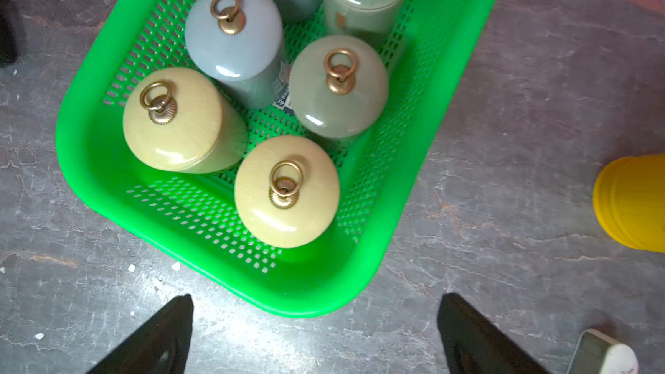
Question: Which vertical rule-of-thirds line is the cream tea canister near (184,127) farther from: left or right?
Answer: Right

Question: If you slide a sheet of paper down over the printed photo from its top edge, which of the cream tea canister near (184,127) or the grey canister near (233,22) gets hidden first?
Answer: The grey canister

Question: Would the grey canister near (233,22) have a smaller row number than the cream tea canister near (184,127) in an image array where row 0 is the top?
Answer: Yes

